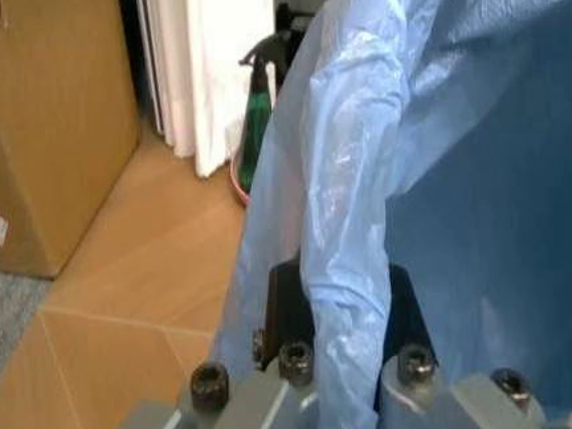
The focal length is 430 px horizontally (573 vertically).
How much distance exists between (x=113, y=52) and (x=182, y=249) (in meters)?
0.30

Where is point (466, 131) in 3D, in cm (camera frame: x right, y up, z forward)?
(8.1, 2.7, 19.2)

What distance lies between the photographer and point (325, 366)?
0.09 m

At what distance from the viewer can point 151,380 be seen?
22.62 inches

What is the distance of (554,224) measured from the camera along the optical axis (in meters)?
0.21

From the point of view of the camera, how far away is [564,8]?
5.75 inches

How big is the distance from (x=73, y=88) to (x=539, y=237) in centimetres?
68.0

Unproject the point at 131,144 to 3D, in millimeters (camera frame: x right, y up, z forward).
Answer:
(-308, 103, 876)

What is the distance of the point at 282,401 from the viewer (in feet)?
0.27

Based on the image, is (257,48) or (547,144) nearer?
(547,144)

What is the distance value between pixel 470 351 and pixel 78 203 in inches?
26.18

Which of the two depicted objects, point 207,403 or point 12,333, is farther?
point 12,333

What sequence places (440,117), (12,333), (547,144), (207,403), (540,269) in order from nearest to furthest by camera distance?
1. (207,403)
2. (440,117)
3. (547,144)
4. (540,269)
5. (12,333)

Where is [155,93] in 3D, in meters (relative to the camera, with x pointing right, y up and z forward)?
(-0.256, 0.177, 0.866)

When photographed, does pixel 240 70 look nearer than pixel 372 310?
No

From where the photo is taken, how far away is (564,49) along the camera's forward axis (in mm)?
168

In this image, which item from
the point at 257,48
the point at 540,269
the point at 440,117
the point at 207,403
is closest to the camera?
the point at 207,403

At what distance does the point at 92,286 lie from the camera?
2.216ft

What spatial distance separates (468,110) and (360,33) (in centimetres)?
8.3

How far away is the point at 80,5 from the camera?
68.9cm

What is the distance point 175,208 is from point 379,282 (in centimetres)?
73.5

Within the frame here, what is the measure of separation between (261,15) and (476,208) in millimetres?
645

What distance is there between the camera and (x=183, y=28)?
74.7 cm
